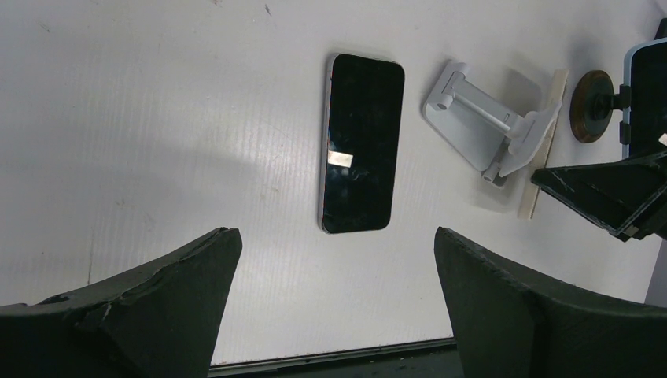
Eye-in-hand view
range the black phone seen at (360, 146) to the spot at (32, 290) (centimeters) = 24
the black phone seen at (360, 146) depth estimate (centimeters) = 28
the spot at (494, 68) / the spot at (162, 101) distance (centimeters) = 31
distance from camera to the spot at (12, 187) (centimeters) = 19
shallower of the spot at (32, 290) and the spot at (102, 346) = spot at (102, 346)
camera-to-spot at (396, 271) distance (centimeters) = 34
Euclidean distance the spot at (12, 187) to the spot at (282, 79) (centimeters) = 18
